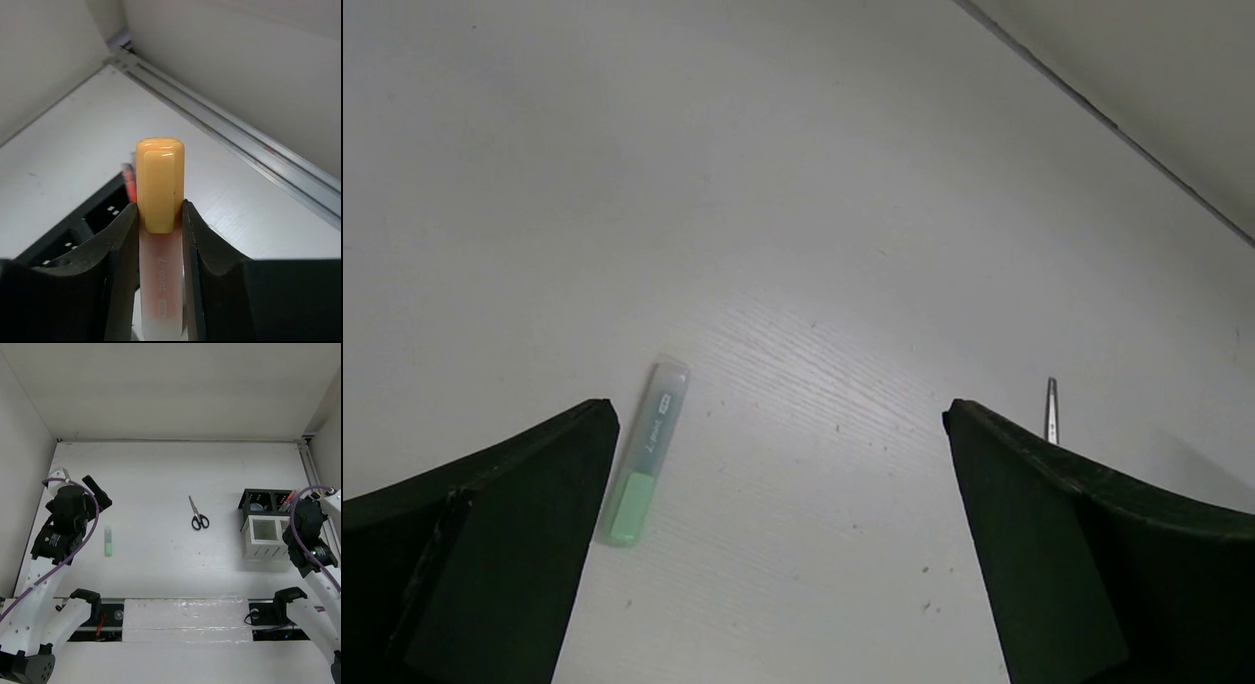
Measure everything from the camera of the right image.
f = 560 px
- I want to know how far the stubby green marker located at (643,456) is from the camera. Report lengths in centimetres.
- Approximately 35.2 cm
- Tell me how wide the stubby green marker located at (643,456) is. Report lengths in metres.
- Approximately 0.024 m
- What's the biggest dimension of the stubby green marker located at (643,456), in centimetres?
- Approximately 12.1 cm
